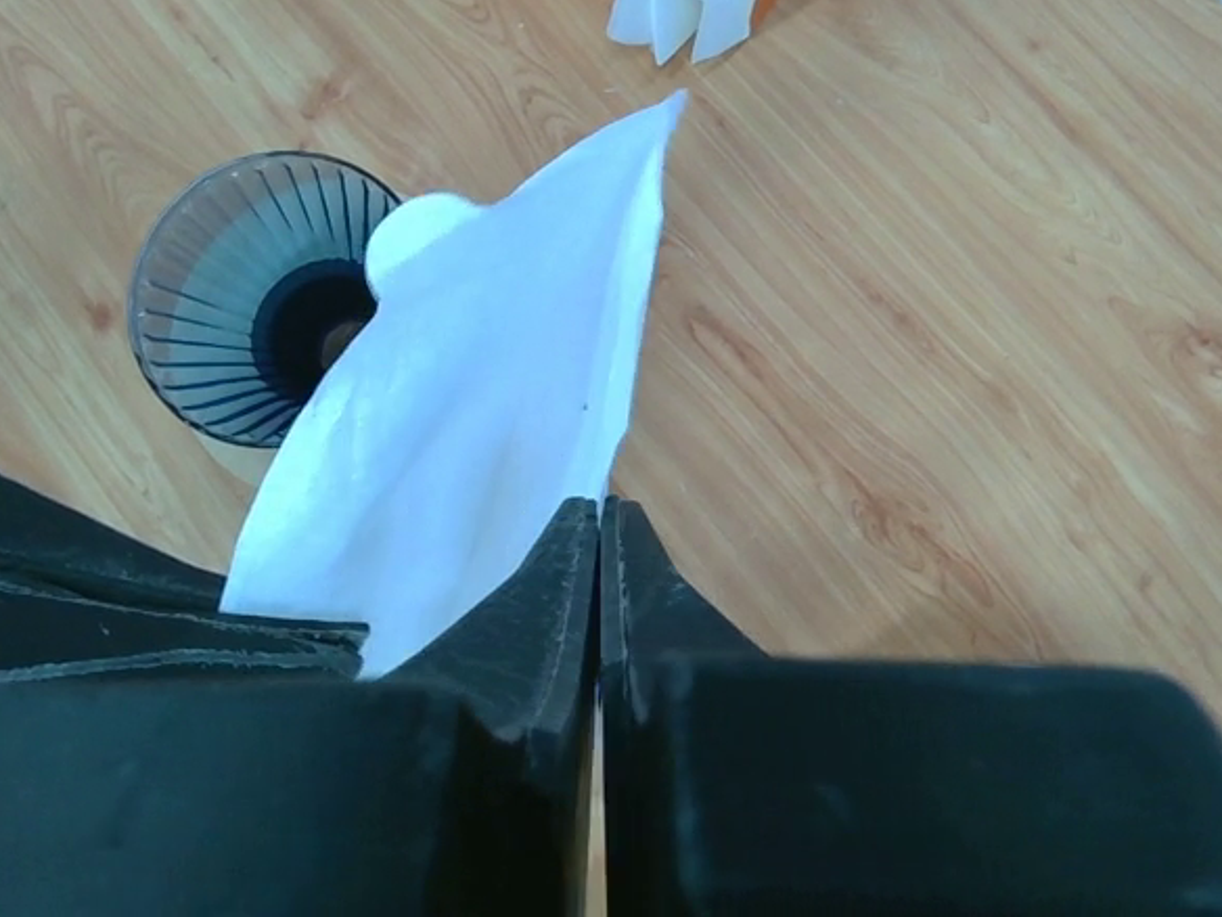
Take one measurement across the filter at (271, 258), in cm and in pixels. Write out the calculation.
True size ≈ 9.3 cm
Opposite edges: (166, 402), (342, 162)
Size in the image = √((342 - 166)² + (402 - 162)²) = 298 px
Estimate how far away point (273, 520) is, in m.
0.15
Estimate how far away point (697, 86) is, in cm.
49.6
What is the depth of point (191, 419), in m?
0.27
